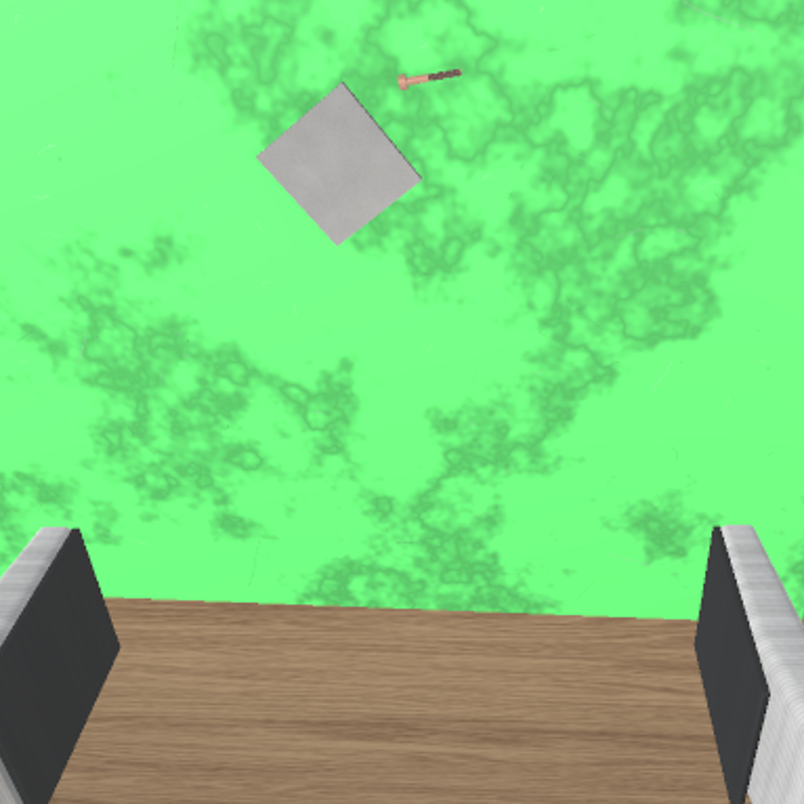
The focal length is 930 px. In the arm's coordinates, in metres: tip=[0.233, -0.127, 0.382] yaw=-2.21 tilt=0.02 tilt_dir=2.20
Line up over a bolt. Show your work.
Bolt: at (427, 78)
Where the gripper would land: (473, 67)
Error right in the image ~ -0.018 m
Error up in the image ~ -0.004 m
Image right, in the arm's axes = (cos(yaw), sin(yaw)) = (cos(-2.21), sin(-2.21)) = (-0.597, -0.803)
Image up, in the arm's axes = (-sin(yaw), cos(yaw)) = (0.803, -0.597)
Move = error right * image right + error up * image up = -0.018 * (-0.597, -0.803) + (-0.004) * (0.803, -0.597) = (0.008, 0.017) m
New position = tip + move = (0.233, -0.127) + (0.008, 0.017) = (0.241, -0.110) m
Length of the move = sqrt(0.008**2 + 0.017**2) = 0.019 m
Lined up already (within 0.02 m)? 0.019 < 0.02, so yes
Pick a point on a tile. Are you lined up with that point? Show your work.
Tile: at (339, 164)
Where the gripper would land: (473, 67)
Error right in the image ~ -0.056 m
Error up in the image ~ -0.037 m
Image right, in the arm's axes = (cos(yaw), sin(yaw)) = (cos(-2.21), sin(-2.21)) = (-0.597, -0.803)
Image up, in the arm's axes = (-sin(yaw), cos(yaw)) = (0.803, -0.597)
Move = error right * image right + error up * image up = -0.056 * (-0.597, -0.803) + (-0.037) * (0.803, -0.597) = (0.004, 0.067) m
New position = tip + move = (0.233, -0.127) + (0.004, 0.067) = (0.237, -0.060) m
Length of the move = sqrt(0.004**2 + 0.067**2) = 0.067 m
Lined up (within 0.02 m)? 0.067 >= 0.02, so no
